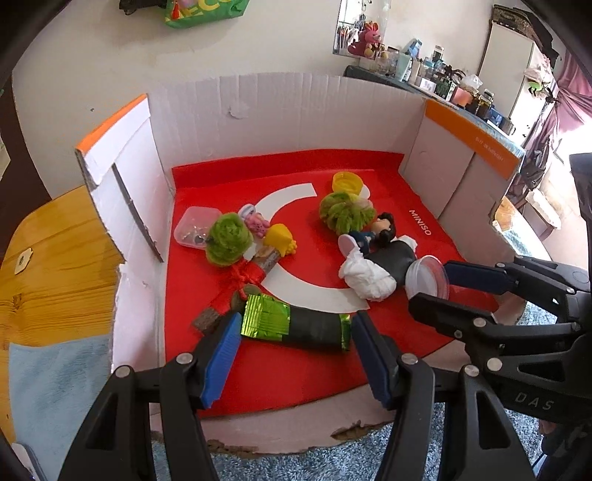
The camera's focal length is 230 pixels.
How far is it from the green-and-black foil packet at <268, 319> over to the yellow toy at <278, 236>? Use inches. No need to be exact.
2 inches
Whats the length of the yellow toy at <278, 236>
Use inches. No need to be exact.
1 inch
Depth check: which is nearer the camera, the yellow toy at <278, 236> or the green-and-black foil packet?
The green-and-black foil packet
